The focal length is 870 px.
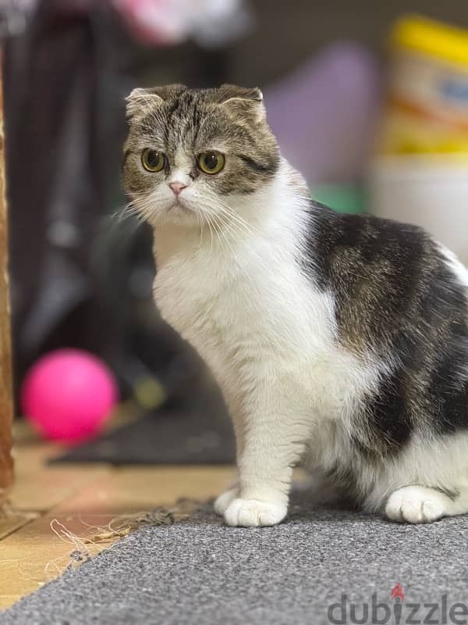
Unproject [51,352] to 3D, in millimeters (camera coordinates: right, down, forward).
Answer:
(-604, 133, 2871)

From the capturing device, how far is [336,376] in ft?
4.25

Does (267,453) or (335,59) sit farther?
(335,59)

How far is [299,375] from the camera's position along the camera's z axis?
1.29 metres

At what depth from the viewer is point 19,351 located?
8.98 ft

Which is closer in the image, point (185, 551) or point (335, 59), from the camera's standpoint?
point (185, 551)

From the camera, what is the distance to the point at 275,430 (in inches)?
51.2

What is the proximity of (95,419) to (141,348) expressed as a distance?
0.70 m

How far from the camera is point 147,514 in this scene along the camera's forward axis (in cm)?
144

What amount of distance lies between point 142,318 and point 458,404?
6.38ft

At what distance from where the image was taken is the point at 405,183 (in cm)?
297

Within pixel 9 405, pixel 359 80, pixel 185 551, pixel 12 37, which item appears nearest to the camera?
pixel 185 551

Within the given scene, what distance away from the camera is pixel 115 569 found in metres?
1.13

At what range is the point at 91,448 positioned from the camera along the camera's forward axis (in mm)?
2262

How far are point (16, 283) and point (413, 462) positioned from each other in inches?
68.3

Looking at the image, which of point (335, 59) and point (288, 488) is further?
point (335, 59)

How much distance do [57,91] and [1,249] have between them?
138cm

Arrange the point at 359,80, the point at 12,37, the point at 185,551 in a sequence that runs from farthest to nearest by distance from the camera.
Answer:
the point at 359,80
the point at 12,37
the point at 185,551

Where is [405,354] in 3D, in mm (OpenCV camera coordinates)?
(259, 63, 1312)

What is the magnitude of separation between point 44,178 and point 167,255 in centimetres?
147

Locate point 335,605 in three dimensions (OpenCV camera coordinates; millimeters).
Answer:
(114, 327, 968)

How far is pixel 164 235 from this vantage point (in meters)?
1.38

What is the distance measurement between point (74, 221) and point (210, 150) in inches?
62.4
